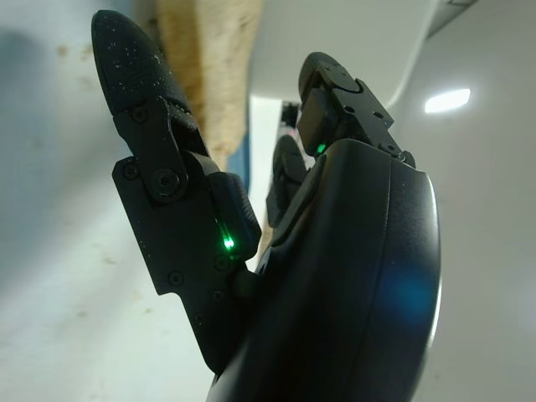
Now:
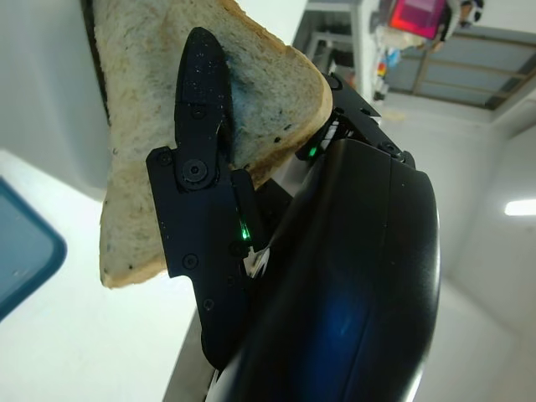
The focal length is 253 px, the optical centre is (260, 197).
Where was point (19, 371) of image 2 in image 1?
hidden
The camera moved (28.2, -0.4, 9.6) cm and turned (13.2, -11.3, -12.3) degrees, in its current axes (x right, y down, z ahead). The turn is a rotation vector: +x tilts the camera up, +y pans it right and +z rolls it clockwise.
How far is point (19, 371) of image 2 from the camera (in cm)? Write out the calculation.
Same point in image 1: hidden, so can't triangulate
Depth by eye ≈ 30.2 cm
